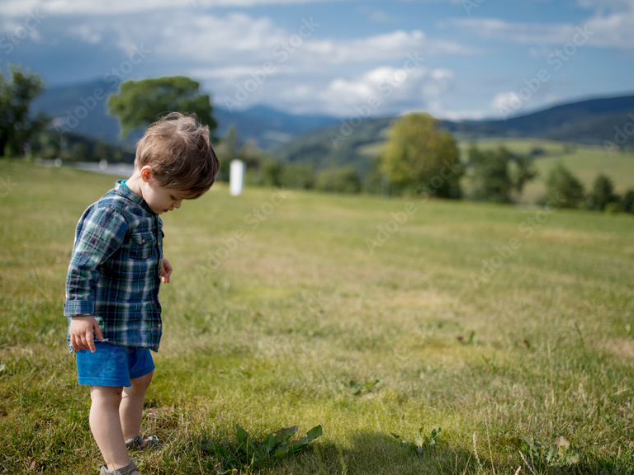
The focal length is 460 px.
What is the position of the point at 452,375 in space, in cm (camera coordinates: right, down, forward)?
(121, 123, 411)

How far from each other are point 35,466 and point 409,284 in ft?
20.1

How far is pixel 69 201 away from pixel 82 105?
6.57m

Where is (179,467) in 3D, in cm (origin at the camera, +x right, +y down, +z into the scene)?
(-76, 127, 257)

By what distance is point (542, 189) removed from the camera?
79.1 metres

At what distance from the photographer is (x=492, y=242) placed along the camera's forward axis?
48.8ft

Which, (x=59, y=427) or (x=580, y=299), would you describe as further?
(x=580, y=299)

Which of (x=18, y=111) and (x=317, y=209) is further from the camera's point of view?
(x=18, y=111)

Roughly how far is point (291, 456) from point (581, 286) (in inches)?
296

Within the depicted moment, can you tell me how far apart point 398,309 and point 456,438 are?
324cm

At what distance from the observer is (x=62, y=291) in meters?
5.72

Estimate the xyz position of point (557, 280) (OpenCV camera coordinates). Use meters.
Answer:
(4.62, 0.83, 8.80)

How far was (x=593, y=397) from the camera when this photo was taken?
3643 millimetres

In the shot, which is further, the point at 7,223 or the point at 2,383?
the point at 7,223

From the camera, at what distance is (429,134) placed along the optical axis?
67804mm

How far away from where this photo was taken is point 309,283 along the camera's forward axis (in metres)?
7.40

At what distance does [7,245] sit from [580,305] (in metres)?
9.54

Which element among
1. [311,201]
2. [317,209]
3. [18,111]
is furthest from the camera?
[18,111]

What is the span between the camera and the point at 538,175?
75.8m

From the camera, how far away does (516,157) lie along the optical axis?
3041 inches

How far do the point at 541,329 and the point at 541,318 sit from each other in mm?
518

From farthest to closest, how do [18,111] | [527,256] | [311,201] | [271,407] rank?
[18,111], [311,201], [527,256], [271,407]

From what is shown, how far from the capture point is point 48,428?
276cm
